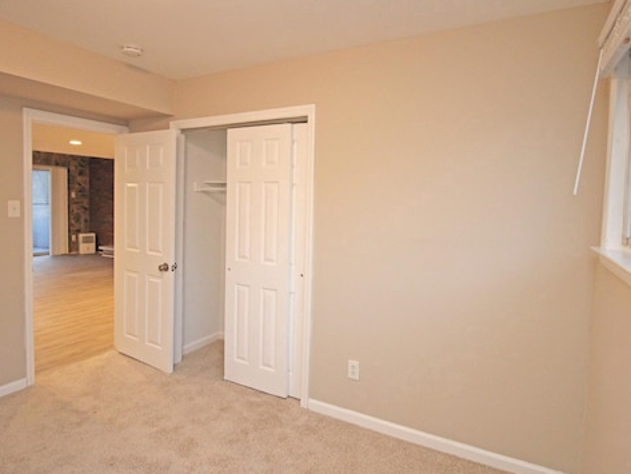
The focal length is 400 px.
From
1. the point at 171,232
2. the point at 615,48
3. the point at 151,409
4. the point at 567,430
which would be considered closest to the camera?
the point at 615,48

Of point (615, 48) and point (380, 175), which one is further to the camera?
point (380, 175)

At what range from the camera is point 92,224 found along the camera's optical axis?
9.83 m

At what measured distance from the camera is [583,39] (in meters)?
1.97

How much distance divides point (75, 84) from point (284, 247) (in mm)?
1830

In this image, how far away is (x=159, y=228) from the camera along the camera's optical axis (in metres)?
3.38

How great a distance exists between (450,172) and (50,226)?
977 cm

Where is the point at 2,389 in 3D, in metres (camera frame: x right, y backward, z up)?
(-2.31, -2.90, -1.11)

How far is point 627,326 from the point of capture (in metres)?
1.47

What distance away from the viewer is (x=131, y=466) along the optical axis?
2190 mm

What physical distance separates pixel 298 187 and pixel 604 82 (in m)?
1.87

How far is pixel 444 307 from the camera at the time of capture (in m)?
2.38

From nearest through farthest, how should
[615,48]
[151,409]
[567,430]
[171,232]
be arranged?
[615,48] → [567,430] → [151,409] → [171,232]

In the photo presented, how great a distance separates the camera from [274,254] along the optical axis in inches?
119

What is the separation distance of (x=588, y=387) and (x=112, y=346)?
3.86 m

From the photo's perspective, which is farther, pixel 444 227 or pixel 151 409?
pixel 151 409

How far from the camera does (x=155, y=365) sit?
11.3 feet

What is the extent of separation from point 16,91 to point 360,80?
7.78 ft

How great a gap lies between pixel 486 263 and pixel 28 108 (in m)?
3.41

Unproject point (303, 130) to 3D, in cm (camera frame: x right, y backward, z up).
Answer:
(-9, -283, 78)

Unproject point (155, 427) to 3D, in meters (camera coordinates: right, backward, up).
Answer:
(-1.03, -2.55, -1.22)

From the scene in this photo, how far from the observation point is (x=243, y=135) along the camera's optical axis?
10.0 ft

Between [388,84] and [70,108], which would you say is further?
[70,108]
